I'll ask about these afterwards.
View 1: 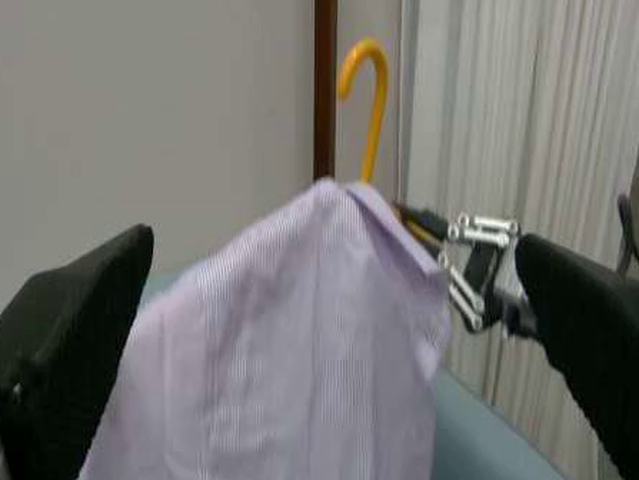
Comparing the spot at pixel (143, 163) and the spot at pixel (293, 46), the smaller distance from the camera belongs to the spot at pixel (143, 163).
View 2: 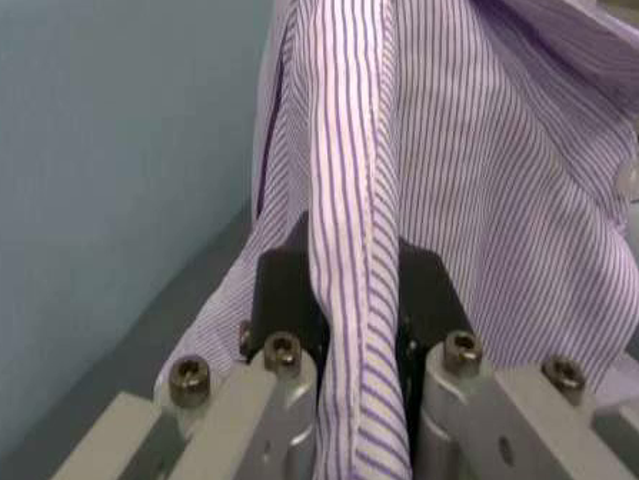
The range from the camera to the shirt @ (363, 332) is 10.2 centimeters.
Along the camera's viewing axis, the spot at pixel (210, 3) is 65.0 centimeters out.
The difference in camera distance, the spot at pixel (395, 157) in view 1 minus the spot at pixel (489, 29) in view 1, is 23.3 centimeters.
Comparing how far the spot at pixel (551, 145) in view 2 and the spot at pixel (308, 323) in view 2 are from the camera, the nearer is the spot at pixel (308, 323) in view 2.
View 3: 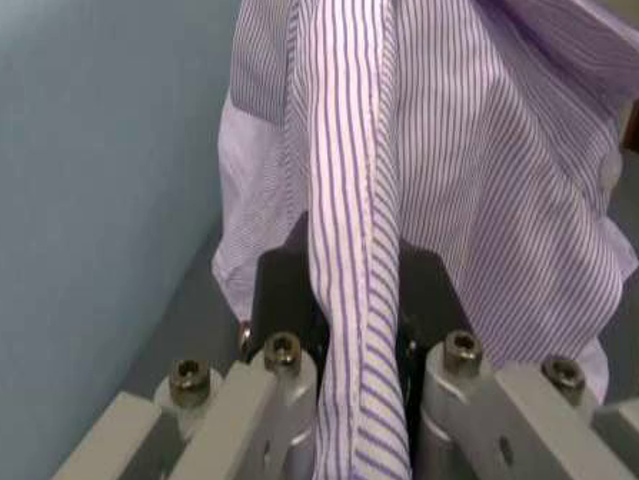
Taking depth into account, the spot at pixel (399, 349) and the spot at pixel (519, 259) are 10.5 centimeters apart.
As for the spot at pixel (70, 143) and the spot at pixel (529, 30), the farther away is the spot at pixel (70, 143).
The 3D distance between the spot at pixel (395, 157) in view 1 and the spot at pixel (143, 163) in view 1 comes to 77.2 centimeters.
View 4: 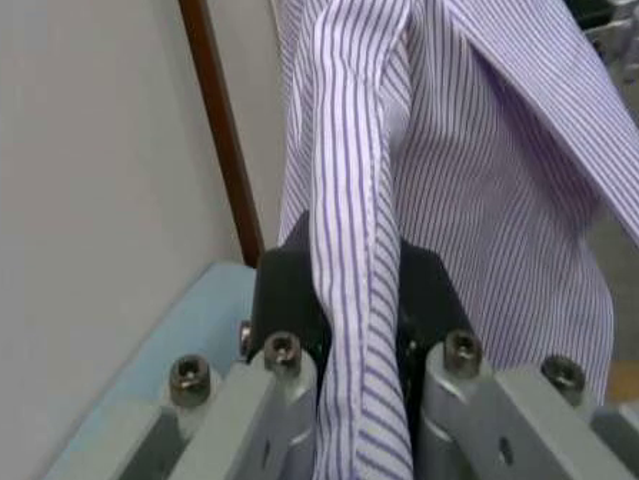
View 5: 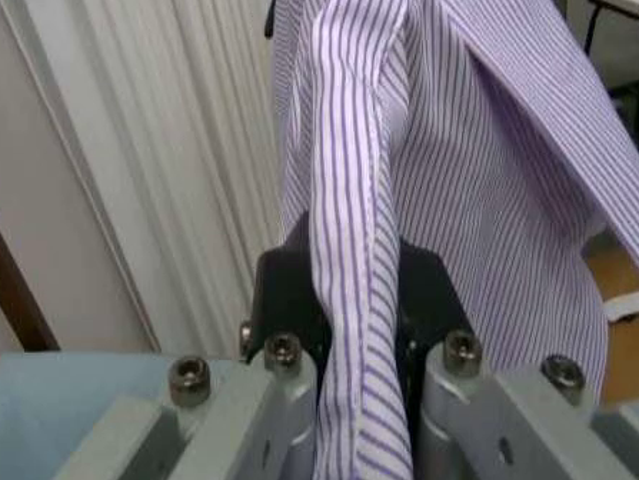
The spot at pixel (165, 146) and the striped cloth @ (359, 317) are 95.6 centimeters apart.
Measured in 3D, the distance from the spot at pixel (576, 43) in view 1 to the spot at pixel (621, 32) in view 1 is 7.4 centimeters.
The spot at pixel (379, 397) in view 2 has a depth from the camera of 9.7 centimeters.
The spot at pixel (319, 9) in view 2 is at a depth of 14.1 centimeters.
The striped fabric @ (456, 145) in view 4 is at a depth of 16.3 centimeters.
